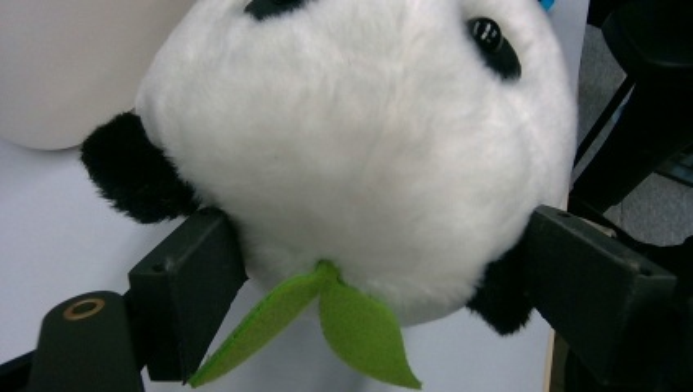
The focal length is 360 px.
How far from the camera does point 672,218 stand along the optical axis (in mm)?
1160

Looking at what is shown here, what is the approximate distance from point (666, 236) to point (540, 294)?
1.430 metres

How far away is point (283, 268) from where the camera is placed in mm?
90

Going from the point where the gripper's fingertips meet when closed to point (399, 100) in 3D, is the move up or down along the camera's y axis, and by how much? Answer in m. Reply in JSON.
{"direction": "up", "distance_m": 0.025}

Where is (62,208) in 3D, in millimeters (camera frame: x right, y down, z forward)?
(-161, 7, 199)

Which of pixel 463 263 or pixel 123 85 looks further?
pixel 123 85

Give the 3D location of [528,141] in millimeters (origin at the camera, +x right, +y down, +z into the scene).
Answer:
(40, -12, 77)

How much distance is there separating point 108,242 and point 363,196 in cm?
18.3

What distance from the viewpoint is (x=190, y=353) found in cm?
6.9

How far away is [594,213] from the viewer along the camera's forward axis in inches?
18.52

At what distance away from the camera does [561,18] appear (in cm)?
33.5

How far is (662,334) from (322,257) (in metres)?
0.065

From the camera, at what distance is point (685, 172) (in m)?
1.246

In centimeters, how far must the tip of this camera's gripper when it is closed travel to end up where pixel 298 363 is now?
10.4

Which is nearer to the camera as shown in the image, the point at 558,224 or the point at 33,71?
the point at 558,224

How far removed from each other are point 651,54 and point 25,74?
420 mm

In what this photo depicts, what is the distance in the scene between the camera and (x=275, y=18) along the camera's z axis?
0.066 metres

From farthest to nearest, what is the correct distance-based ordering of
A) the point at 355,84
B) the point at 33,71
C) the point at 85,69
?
the point at 85,69 > the point at 33,71 > the point at 355,84

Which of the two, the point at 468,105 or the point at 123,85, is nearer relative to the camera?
the point at 468,105

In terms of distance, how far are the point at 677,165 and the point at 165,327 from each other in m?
1.709

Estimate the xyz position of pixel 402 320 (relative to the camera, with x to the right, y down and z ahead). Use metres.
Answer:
(0.014, 0.030, 0.085)

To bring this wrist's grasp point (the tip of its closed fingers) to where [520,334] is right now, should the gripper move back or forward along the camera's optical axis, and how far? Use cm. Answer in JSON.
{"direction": "forward", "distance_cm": 8.1}

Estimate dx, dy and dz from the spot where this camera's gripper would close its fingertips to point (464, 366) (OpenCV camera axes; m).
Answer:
(0.052, 0.081, 0.070)

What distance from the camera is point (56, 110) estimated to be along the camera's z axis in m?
0.186

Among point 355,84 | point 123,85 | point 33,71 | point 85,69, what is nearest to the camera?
point 355,84

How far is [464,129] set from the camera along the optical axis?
0.227 feet

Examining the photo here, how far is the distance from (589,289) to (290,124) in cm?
6.6
